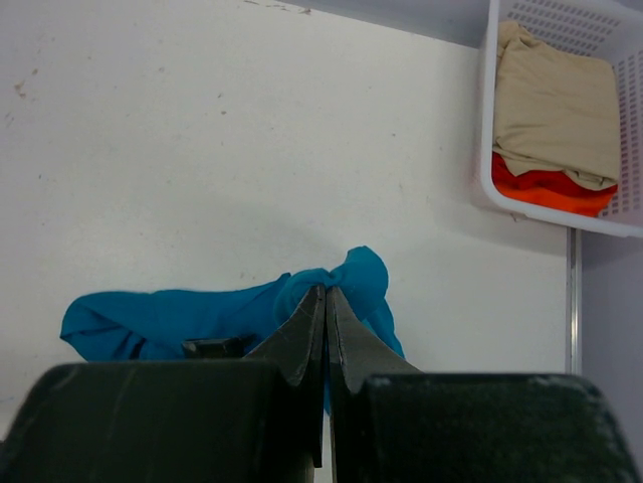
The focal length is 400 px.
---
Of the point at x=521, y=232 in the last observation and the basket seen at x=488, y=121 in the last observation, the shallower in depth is the basket seen at x=488, y=121 in the last observation.
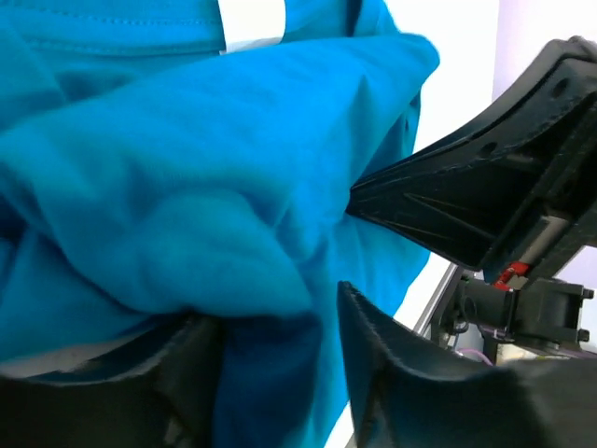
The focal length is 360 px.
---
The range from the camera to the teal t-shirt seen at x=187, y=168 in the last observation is 9.7 cm.
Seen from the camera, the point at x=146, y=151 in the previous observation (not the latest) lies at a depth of 52.7 cm.
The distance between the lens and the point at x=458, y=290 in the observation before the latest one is 54.7 cm.
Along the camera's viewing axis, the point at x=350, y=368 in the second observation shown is 11.3 cm out.
